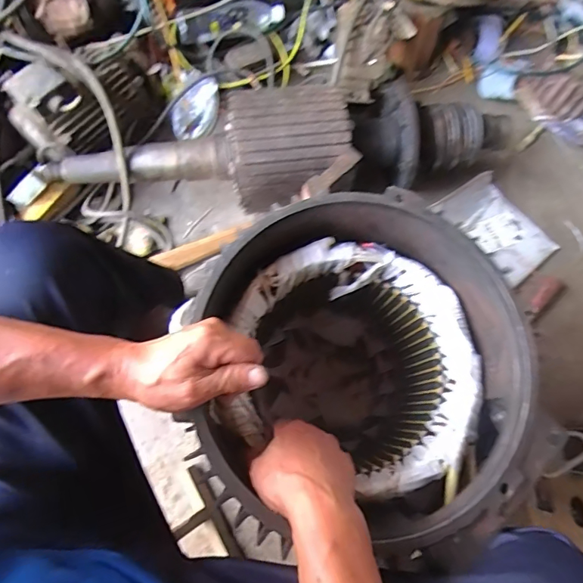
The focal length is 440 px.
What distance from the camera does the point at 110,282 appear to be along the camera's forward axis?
0.504 m

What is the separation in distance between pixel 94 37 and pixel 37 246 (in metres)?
0.749

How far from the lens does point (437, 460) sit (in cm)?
48.0

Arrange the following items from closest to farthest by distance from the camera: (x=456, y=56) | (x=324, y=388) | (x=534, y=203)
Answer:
(x=324, y=388) → (x=534, y=203) → (x=456, y=56)

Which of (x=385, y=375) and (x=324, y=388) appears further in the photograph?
(x=324, y=388)

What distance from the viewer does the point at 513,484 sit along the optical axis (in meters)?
0.405

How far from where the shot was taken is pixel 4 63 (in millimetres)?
860

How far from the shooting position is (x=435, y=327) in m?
0.559

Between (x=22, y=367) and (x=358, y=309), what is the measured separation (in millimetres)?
524

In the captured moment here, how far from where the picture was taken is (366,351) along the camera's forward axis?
813 millimetres

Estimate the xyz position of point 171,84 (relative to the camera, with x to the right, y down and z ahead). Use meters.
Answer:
(-0.265, -0.460, 0.963)

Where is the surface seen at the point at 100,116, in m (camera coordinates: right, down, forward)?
(-0.377, -0.348, 0.869)

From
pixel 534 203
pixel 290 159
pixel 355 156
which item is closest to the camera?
pixel 355 156

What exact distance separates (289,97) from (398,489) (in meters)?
0.652

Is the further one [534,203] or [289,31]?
[289,31]

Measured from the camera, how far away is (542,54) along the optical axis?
1.032 meters

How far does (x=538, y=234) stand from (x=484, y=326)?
57.2 cm

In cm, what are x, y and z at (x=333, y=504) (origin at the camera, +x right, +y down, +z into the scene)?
(3.3, 16.5, 34.6)

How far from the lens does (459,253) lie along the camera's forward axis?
0.475 meters

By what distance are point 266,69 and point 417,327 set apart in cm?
70.2

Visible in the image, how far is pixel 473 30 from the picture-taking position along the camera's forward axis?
1.064 m

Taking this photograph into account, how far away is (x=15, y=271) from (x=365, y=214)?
35.3 centimetres
